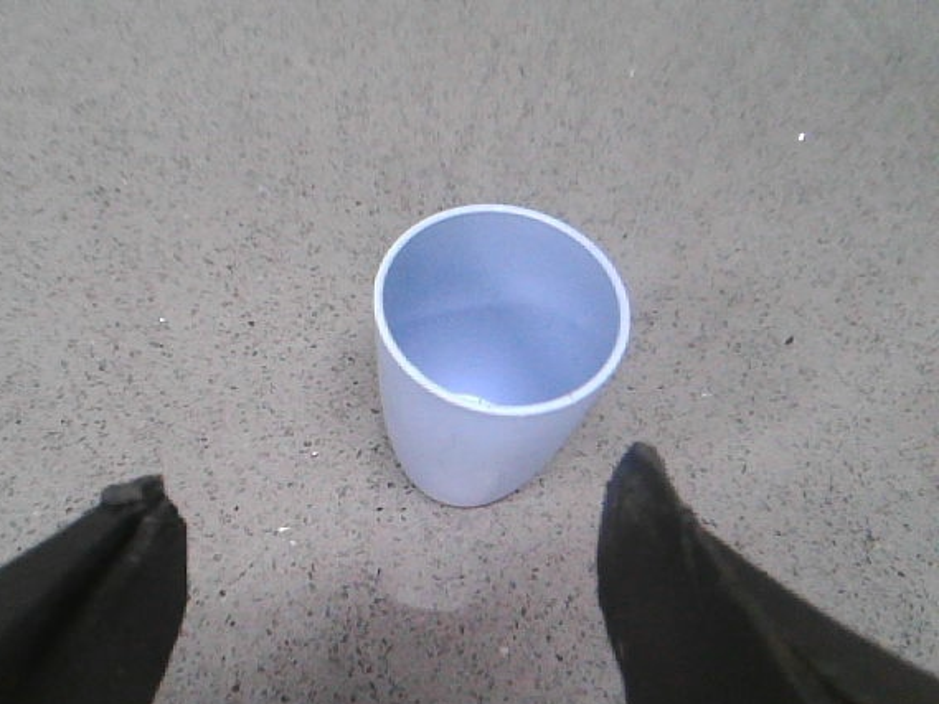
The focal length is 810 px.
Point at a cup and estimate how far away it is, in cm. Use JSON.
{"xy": [504, 312], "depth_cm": 30.5}
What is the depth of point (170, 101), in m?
0.44
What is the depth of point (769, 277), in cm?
39.6
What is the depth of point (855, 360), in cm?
37.2
